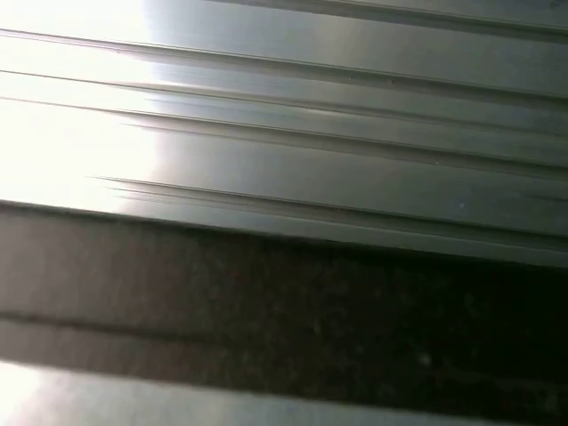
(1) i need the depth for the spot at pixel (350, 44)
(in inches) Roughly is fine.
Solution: 8 in
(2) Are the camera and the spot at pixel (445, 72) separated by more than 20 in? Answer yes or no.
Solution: no
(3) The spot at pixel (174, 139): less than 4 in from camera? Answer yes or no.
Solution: no
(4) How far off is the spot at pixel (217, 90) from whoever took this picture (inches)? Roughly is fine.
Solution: 8 in
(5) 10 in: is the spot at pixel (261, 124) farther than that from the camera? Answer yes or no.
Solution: no
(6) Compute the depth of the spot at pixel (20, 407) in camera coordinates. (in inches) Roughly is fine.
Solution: 7 in
